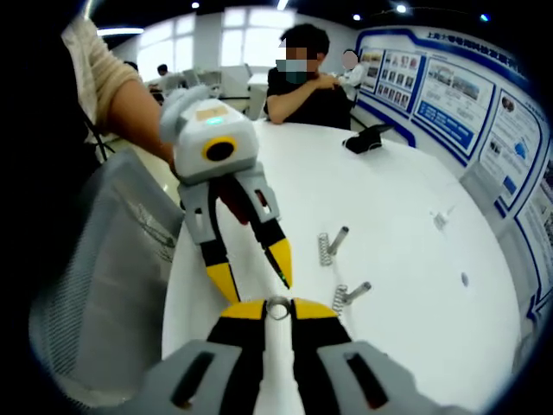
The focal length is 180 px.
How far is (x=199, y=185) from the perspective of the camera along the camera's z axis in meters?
0.161

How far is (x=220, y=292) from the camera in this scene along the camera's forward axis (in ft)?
0.699

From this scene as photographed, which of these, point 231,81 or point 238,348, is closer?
point 238,348

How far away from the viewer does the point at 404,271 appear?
0.255 meters

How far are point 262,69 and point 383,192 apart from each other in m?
4.306

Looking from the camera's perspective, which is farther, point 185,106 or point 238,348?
point 185,106

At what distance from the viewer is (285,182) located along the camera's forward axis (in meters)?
0.380

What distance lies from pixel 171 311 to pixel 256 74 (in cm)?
334.2

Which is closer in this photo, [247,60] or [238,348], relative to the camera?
[238,348]

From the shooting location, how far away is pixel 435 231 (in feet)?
1.092

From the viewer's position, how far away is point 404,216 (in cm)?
35.2

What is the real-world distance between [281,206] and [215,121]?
229mm

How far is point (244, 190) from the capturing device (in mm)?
172

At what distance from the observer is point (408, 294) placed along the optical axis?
0.739ft

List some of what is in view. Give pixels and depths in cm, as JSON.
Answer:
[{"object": "person", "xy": [302, 82], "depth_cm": 59.0}]

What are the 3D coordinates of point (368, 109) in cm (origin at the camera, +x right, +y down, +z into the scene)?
(184.8, -217.2, 300.1)

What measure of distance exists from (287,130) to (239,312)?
0.618 meters

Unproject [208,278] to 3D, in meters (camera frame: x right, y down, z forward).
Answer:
(-0.096, 0.088, 0.224)
